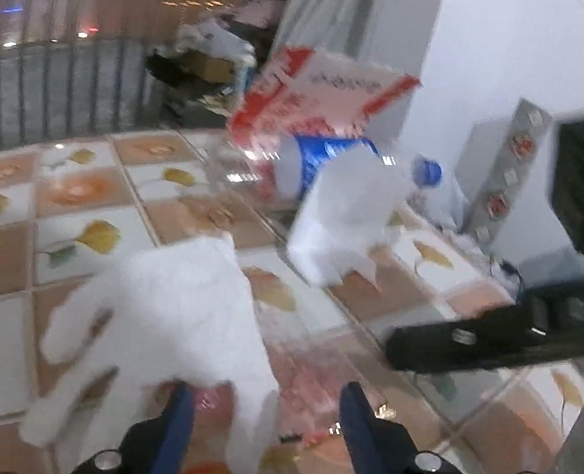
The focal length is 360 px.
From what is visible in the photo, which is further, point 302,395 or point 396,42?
point 396,42

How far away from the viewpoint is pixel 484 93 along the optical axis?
4.977 ft

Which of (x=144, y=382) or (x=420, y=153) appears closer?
(x=144, y=382)

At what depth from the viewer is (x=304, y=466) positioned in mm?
142

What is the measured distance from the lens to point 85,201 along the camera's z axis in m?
0.298

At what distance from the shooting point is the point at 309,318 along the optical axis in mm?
233

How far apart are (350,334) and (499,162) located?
1513 millimetres

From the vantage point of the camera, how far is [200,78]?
60.36 inches

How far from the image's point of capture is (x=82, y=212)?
0.281 meters

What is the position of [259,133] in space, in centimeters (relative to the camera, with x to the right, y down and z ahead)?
(-3.3, -11.2, 37.7)

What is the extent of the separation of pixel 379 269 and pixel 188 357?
0.649 ft

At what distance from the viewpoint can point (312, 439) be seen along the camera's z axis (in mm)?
156

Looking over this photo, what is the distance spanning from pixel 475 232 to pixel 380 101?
1371mm

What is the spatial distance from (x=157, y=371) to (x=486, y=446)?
19.4 cm

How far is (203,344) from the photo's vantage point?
16.5 centimetres

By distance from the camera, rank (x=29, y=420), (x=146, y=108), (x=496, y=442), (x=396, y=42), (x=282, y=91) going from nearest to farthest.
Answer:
(x=29, y=420)
(x=496, y=442)
(x=282, y=91)
(x=396, y=42)
(x=146, y=108)

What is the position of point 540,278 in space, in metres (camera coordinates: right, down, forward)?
(1.173, 0.133, 1.414)
